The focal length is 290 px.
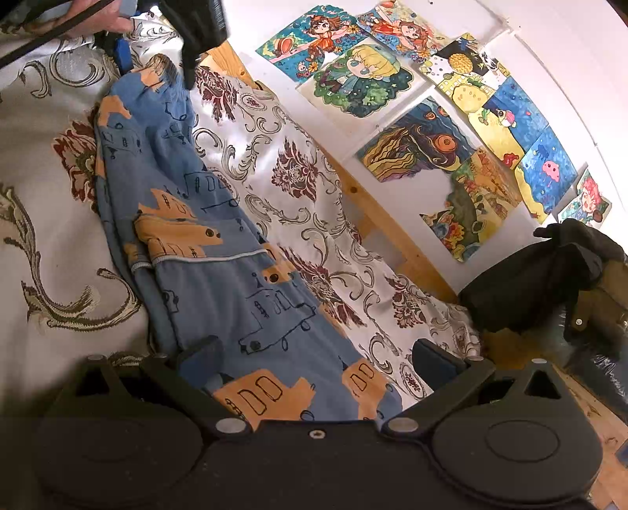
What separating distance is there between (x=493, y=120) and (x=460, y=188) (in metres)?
0.32

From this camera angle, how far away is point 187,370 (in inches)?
3.54

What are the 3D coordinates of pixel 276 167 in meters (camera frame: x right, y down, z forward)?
(-0.083, -0.208, 0.563)

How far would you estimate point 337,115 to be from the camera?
0.88 m

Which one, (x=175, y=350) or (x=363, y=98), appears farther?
(x=363, y=98)

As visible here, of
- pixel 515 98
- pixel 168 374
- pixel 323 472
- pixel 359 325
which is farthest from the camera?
pixel 515 98

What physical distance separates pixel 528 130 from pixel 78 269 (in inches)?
51.56

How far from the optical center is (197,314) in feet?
0.47

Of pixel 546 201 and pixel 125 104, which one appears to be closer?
pixel 125 104

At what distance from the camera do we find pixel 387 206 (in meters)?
0.93

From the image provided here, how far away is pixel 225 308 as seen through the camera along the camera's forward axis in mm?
168

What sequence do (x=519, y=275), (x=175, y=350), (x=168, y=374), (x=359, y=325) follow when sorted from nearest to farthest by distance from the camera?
(x=168, y=374) < (x=175, y=350) < (x=359, y=325) < (x=519, y=275)

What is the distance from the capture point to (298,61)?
84.8 centimetres

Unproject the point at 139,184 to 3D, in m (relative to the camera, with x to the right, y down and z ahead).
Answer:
(-0.122, -0.059, 0.168)

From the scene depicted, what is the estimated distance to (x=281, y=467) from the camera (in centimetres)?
4.5

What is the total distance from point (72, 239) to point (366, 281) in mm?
544

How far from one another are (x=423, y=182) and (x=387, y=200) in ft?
0.47

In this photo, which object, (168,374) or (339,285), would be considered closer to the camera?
(168,374)

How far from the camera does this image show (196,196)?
10.23 inches

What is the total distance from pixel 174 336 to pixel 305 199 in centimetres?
50.2

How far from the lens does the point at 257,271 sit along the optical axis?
22.5cm

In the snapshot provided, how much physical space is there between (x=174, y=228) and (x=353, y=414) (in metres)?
0.18

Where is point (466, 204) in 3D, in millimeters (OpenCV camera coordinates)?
(517, -229, 912)
